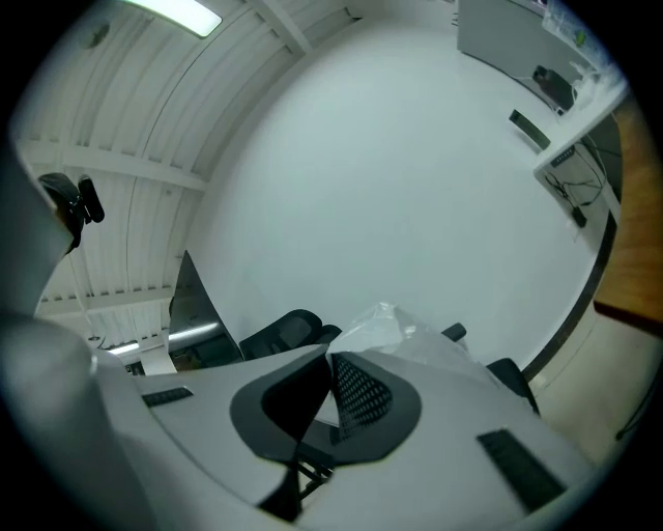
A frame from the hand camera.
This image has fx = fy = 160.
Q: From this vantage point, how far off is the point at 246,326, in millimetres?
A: Somewhere near 1035 mm.
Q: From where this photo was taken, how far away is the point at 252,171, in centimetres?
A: About 94.5 cm.
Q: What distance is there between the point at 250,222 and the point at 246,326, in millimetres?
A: I'd say 751 mm.
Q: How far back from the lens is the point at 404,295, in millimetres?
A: Roughly 613 mm.
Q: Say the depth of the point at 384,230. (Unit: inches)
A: Around 25.0 in.
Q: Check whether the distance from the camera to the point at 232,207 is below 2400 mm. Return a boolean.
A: true
